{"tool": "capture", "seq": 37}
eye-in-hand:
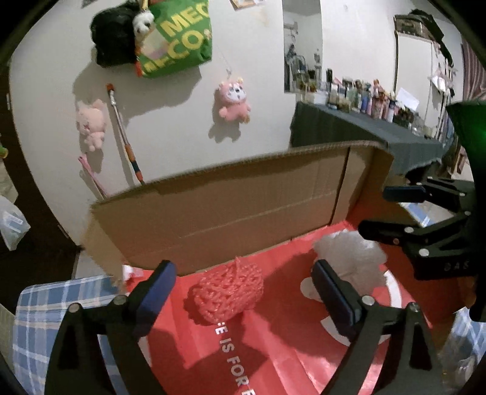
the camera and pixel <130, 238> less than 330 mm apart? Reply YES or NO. YES
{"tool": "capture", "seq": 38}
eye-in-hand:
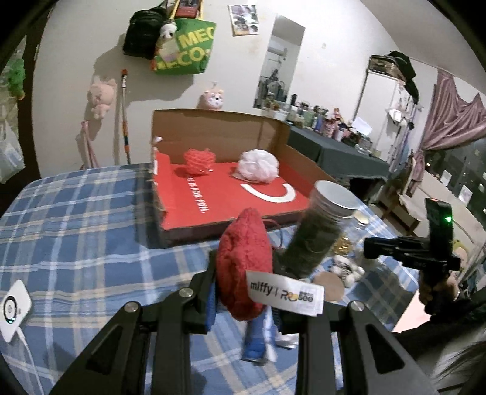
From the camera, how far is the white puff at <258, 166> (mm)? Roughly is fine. 409 mm
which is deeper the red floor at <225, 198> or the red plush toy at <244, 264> The red floor
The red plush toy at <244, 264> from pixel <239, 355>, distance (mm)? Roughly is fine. 135 mm
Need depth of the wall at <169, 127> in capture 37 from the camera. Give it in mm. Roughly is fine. 874 mm
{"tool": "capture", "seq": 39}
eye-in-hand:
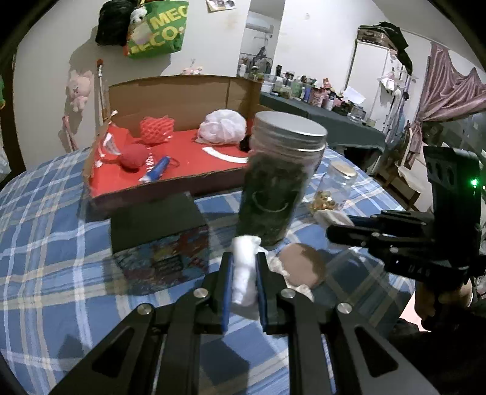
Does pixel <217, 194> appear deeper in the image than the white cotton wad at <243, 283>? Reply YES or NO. YES
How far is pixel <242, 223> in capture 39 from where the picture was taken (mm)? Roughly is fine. 182 mm
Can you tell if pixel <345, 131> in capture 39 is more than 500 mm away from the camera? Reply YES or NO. YES
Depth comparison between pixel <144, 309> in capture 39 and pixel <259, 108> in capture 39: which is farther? Pixel <259, 108> in capture 39
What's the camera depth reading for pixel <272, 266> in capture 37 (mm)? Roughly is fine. 231 mm
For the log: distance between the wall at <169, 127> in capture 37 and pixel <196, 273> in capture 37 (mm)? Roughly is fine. 902 mm
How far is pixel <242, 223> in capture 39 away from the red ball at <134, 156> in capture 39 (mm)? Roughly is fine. 199 mm
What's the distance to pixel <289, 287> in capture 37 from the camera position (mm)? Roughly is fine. 207 mm
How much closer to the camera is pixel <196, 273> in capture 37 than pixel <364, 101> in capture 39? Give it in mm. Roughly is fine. 1035 mm
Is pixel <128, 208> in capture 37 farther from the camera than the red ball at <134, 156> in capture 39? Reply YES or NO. NO
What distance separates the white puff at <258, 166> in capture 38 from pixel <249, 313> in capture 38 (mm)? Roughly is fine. 363 mm
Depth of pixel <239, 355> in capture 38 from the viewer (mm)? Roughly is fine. 146 mm
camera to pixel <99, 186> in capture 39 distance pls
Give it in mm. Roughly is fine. 178 mm
